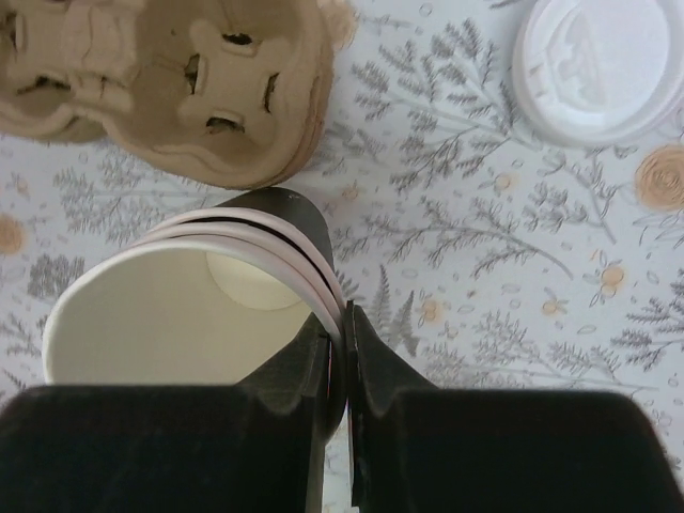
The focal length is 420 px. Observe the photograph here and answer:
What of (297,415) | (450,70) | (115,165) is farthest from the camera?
(115,165)

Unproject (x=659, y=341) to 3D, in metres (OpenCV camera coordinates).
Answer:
(0.208, 0.053, 0.272)

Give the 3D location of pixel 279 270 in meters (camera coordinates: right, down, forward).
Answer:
(-0.017, 0.003, 0.117)

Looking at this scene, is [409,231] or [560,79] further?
[409,231]

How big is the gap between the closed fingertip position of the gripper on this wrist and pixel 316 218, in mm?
123

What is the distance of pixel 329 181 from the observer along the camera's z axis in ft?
0.895

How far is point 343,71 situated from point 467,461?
26.0cm

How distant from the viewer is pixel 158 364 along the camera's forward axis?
15.4 cm

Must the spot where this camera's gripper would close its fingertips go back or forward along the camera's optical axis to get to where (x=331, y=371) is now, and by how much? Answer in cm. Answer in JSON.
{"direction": "back", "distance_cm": 3.2}

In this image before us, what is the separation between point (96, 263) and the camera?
309 millimetres

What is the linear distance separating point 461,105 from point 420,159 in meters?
0.039

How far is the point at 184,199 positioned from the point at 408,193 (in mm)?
152

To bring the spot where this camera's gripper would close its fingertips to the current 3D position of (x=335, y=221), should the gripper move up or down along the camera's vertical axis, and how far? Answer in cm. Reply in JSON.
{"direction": "up", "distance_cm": 4.5}

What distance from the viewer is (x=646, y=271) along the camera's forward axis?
0.262 metres

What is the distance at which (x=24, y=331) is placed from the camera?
0.332 m

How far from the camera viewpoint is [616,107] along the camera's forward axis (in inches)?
8.80

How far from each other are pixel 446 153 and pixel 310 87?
0.102 m

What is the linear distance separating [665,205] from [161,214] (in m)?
0.324

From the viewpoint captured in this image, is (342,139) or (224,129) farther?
(342,139)

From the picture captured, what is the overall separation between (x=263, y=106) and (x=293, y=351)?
0.500 feet

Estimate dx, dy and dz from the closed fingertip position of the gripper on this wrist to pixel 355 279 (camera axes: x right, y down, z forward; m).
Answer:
(0.010, -0.007, 0.138)

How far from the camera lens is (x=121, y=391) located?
34mm

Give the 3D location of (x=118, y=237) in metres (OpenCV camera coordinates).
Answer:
(-0.162, -0.017, 0.301)

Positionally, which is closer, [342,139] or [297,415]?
[297,415]

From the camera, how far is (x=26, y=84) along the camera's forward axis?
23.6cm

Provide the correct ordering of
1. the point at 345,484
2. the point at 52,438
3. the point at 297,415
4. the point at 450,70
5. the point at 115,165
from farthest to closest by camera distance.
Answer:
the point at 345,484, the point at 115,165, the point at 450,70, the point at 297,415, the point at 52,438

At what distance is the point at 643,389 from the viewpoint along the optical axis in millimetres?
282
